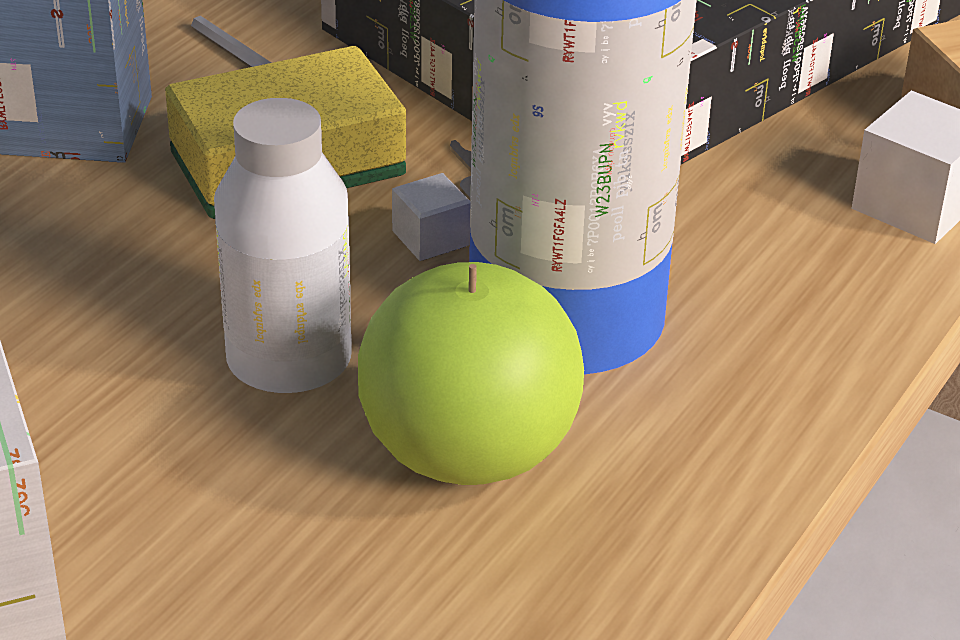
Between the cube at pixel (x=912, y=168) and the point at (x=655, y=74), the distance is 17.4cm.
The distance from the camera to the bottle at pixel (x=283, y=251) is 69.8cm.
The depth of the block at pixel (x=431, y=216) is 78.9cm.
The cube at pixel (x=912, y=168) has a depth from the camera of 80.7cm.
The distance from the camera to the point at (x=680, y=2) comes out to 66.8cm.
